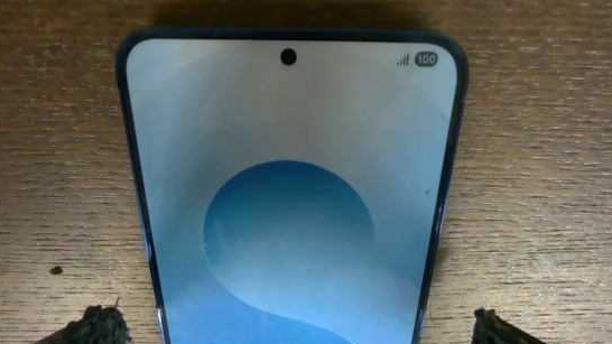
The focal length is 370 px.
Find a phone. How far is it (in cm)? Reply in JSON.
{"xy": [291, 123], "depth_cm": 8.3}
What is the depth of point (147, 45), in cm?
7.9
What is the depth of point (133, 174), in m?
0.092
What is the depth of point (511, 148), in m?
0.092
